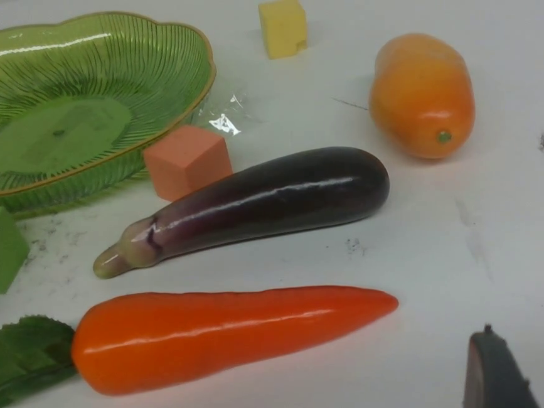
**Question:** I'd like the distance from the camera to the carrot near (156, 339).
**Answer:** Its depth is about 9.7 in.

**Question:** Camera distance of the orange persimmon near (421, 108)?
**Answer:** I'd estimate 13.1 in.

**Question:** the orange persimmon near (421, 108) broader than 4 in
**Answer:** No

